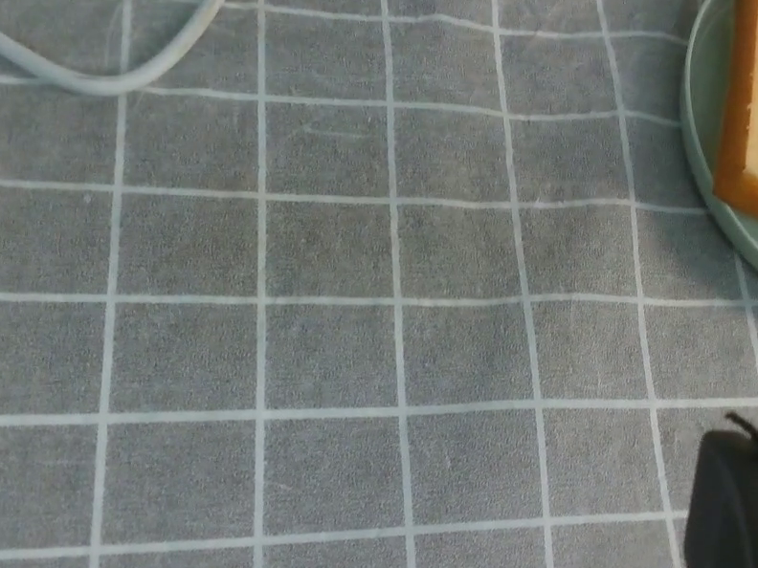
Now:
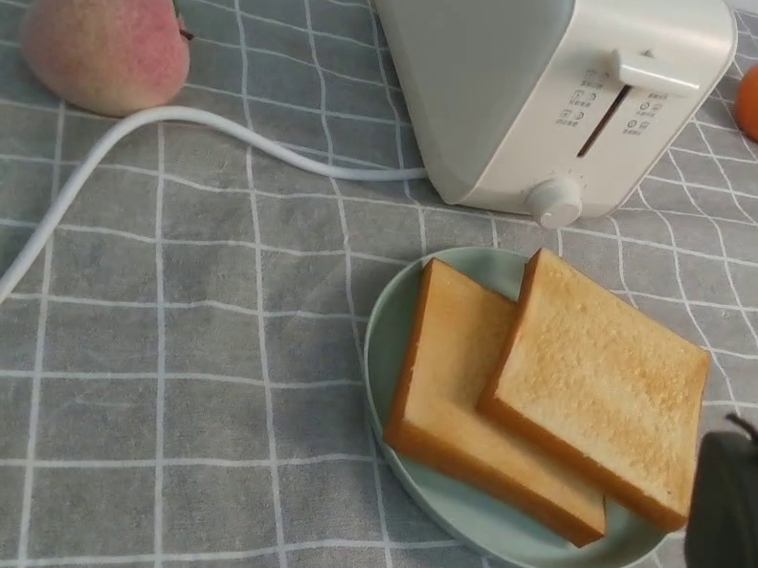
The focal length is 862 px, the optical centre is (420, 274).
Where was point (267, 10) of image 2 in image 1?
out of view
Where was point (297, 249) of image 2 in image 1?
out of view
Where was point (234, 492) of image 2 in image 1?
[473, 236]
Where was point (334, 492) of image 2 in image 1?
[582, 242]
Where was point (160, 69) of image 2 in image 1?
out of view
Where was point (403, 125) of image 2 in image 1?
out of view
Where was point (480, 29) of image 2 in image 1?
out of view
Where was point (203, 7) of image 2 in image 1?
out of view
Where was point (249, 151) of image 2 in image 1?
out of view
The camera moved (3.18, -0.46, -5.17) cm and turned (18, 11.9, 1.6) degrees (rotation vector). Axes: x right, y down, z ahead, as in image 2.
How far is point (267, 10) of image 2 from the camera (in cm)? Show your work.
Match in image 1: out of view, so can't triangulate
Estimated depth: about 55.4 cm
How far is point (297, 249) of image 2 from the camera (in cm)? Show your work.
Match in image 1: out of view, so can't triangulate
Estimated depth: about 44.7 cm
